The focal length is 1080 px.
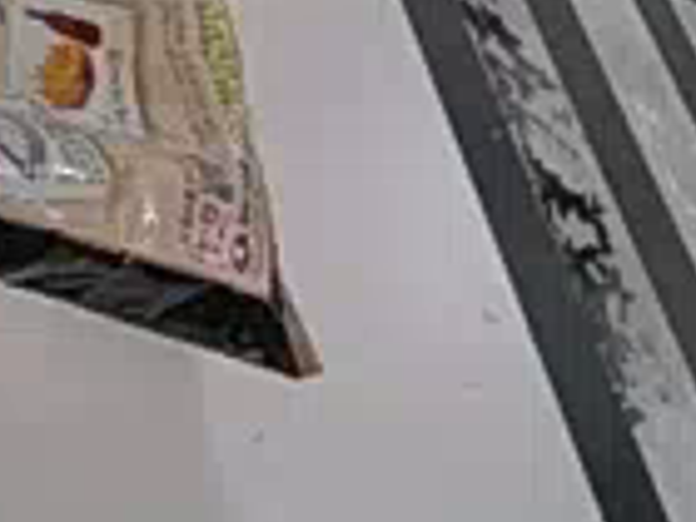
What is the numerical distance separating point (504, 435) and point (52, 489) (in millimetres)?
244

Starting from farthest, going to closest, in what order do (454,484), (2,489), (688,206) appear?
(688,206)
(454,484)
(2,489)

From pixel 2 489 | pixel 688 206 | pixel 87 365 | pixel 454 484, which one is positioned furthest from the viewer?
pixel 688 206

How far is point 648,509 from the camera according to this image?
88.88 inches

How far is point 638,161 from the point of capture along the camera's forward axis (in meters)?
3.110

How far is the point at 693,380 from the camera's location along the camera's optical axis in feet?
8.884

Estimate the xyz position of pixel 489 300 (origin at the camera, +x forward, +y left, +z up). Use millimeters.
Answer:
(541, -65, -18)

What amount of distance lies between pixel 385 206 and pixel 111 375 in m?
0.200

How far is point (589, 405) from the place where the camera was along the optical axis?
226.4 centimetres

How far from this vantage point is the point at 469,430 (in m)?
0.481

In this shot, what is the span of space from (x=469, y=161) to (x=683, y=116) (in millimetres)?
1495

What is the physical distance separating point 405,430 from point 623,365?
2.090 m

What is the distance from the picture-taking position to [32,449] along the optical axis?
0.306m

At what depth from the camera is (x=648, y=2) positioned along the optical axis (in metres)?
3.919

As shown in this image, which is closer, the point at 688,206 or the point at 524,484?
the point at 524,484

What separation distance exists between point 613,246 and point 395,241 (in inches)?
90.74

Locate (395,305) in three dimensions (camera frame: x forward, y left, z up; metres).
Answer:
(0.477, -0.018, -0.018)

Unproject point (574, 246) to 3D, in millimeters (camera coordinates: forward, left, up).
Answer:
(2549, -492, 40)

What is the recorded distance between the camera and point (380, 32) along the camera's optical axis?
0.581 meters

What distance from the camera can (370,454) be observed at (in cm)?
42.2

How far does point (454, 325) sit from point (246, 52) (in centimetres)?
15.5

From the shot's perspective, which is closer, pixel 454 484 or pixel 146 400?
pixel 146 400
